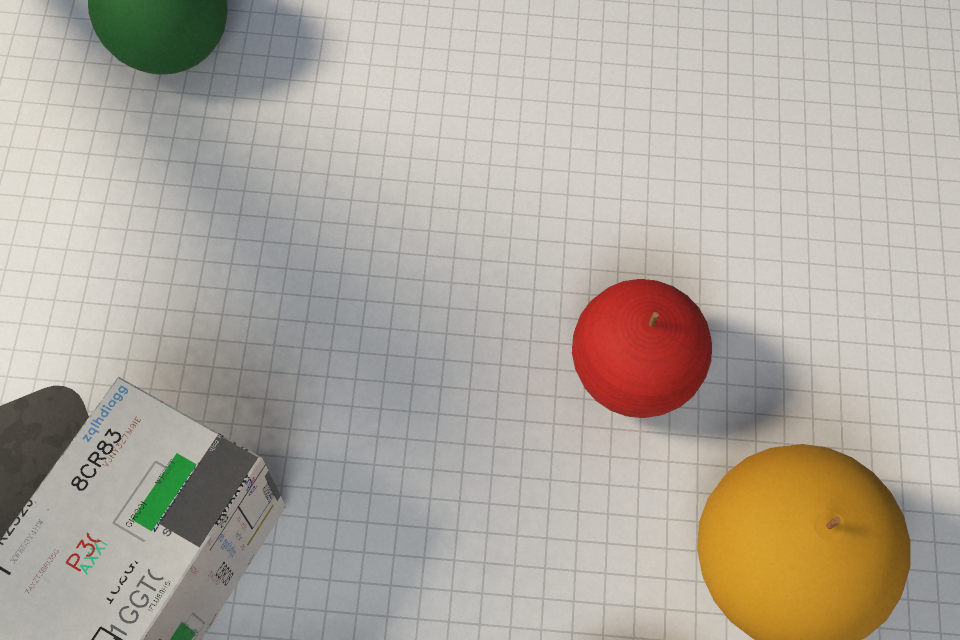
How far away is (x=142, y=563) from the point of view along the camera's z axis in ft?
1.471

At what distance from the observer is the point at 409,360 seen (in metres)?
0.567

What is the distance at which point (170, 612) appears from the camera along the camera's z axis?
0.454 m

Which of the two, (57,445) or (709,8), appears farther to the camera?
(709,8)

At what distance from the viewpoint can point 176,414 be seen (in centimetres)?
47.1

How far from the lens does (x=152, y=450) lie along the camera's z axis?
18.31 inches

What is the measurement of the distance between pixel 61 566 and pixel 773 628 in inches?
10.64

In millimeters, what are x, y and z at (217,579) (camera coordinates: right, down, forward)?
(-106, 105, 491)

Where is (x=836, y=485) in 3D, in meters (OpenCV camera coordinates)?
(0.138, 0.064, 0.472)

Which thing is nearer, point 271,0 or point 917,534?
point 917,534

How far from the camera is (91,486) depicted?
459 millimetres

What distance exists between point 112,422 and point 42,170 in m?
0.189

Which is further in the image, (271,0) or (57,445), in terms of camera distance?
(271,0)

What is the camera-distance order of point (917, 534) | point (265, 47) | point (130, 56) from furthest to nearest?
1. point (265, 47)
2. point (130, 56)
3. point (917, 534)

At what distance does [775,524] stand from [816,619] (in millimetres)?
39

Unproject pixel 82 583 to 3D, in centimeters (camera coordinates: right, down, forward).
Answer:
(-14.5, 9.6, 44.5)

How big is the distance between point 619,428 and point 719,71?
204 mm

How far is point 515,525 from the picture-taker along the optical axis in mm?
539

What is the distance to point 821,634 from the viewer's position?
0.467 metres

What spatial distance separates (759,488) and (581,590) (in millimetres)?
98

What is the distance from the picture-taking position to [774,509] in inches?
18.47

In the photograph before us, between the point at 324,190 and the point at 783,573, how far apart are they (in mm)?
286

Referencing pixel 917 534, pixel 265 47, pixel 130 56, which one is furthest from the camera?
pixel 265 47
